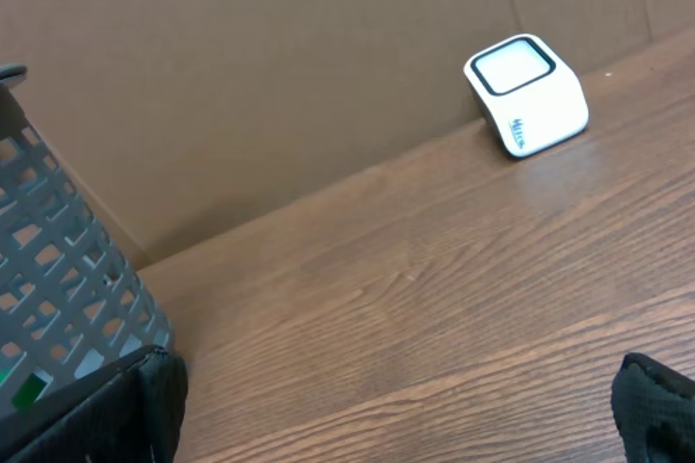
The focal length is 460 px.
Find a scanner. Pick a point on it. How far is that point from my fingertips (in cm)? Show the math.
Where the fingertips would meet: at (387, 373), depth: about 9.5 cm
Scanner: at (528, 77), depth: about 46.0 cm
Forward = object depth - fingertip depth = 46.0 - 9.5 = 36.5 cm
Right of the fingertips: about 13.9 cm
Down from the fingertips: about -17.0 cm
Distance = sqrt(forward^2 + right^2 + down^2) = sqrt(36.5^2 + 13.9^2 + (-17.0)^2) = 42.6 cm
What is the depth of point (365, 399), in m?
0.308
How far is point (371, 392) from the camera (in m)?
0.311
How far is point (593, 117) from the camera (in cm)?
48.0
